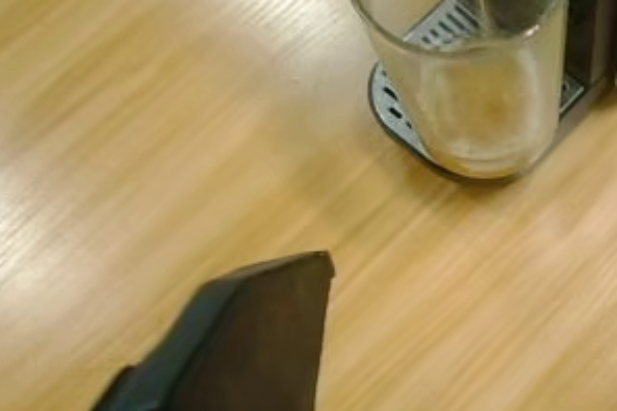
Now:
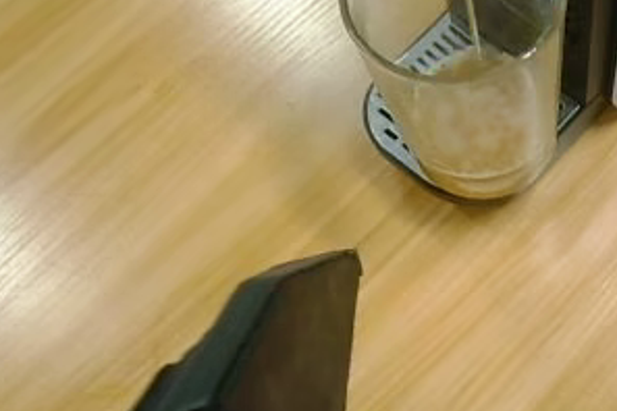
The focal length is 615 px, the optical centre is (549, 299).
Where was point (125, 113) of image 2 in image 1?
[130, 88]
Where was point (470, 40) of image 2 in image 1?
[475, 20]
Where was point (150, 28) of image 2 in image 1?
[155, 4]
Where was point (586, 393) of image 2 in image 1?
[586, 373]
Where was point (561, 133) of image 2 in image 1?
[564, 115]
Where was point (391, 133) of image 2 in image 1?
[395, 112]
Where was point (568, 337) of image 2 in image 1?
[568, 318]
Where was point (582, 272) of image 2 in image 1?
[583, 254]
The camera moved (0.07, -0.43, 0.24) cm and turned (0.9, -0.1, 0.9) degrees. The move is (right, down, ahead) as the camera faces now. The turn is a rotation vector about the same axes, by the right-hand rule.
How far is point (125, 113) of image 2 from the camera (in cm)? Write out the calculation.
Same point in image 1: (130, 88)
Lens distortion: small
Without the rotation = (130, 88) rotated by (-0.9, 0.1, -0.9) degrees = (131, 106)
Disparity in y = 106 - 113 = -7 px, too small to triangulate
Depth by eye: about 30.4 cm
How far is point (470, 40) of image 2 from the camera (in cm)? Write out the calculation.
Same point in image 1: (475, 20)
Lens distortion: small
Without the rotation = (475, 20) rotated by (-0.9, 0.1, -0.9) degrees = (472, 33)
Disparity in y = 33 - 40 = -7 px, too small to triangulate
Depth by eye: about 27.5 cm
